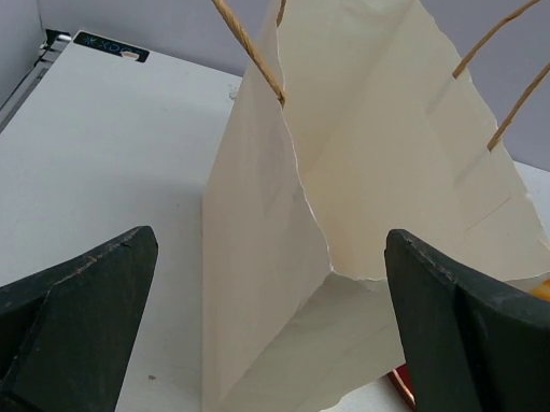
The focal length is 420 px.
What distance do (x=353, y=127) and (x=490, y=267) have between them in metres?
0.218

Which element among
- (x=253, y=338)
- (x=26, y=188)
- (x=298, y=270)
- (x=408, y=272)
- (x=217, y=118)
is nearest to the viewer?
(x=408, y=272)

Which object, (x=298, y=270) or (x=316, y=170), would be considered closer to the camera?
(x=298, y=270)

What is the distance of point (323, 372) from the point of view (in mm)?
285

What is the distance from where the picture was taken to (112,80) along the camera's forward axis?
616 mm

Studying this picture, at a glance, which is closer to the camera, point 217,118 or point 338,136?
point 338,136

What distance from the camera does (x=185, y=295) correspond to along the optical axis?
461mm

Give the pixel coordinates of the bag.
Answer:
(378,251)

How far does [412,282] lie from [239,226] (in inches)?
7.90

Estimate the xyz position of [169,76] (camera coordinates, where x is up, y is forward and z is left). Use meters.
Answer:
(0.202, 0.655, 0.165)

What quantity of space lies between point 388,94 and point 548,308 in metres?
0.312

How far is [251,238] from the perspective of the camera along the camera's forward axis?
0.275 m

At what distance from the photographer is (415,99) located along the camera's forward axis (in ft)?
1.074

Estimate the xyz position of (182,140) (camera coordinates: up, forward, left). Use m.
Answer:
(0.091, 0.587, 0.128)

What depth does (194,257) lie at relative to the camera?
0.490 m

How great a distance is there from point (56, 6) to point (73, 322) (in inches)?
27.12

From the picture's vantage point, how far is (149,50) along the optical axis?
67.6 centimetres

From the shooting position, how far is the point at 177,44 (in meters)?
0.674
